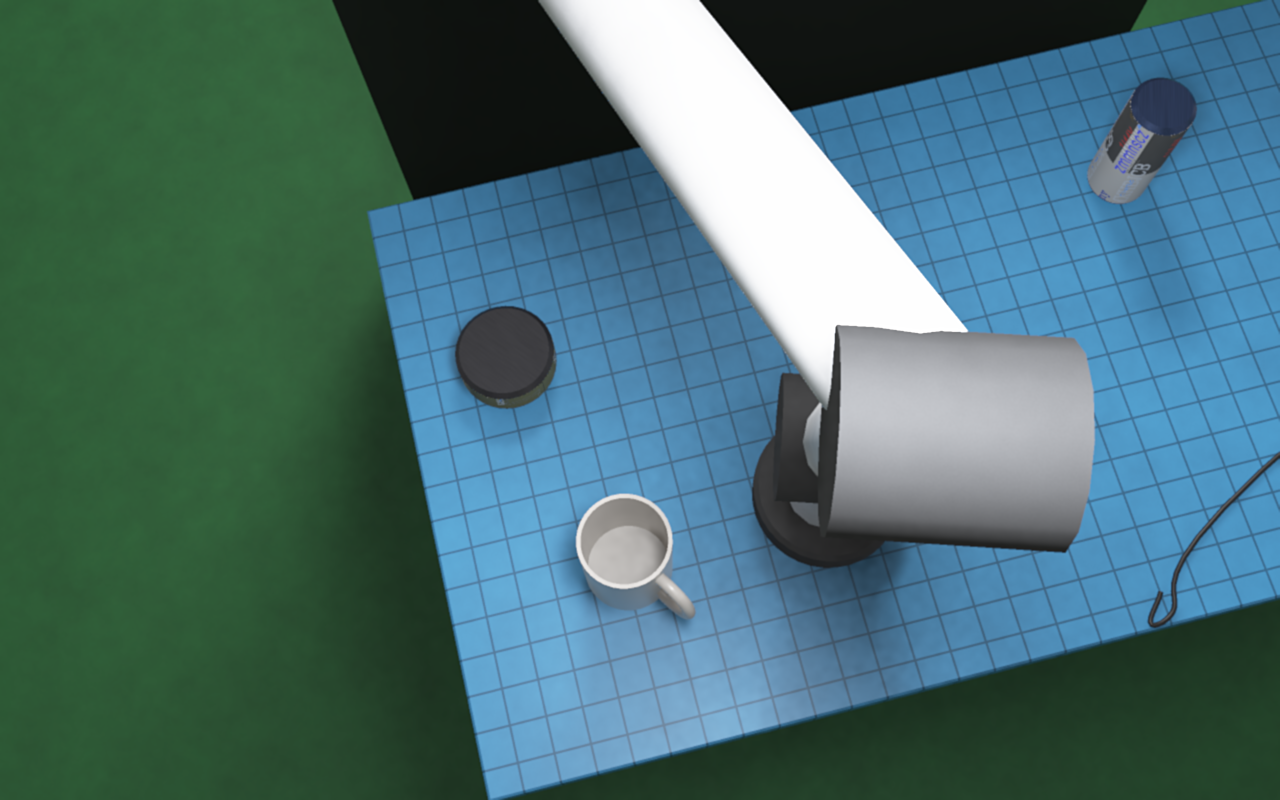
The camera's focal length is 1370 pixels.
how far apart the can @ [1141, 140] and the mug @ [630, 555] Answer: Around 543 mm.
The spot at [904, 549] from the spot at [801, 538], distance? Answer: Around 95 mm.
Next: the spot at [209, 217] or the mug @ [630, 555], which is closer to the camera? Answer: The mug @ [630, 555].
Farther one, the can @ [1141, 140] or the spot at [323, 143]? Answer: The spot at [323, 143].
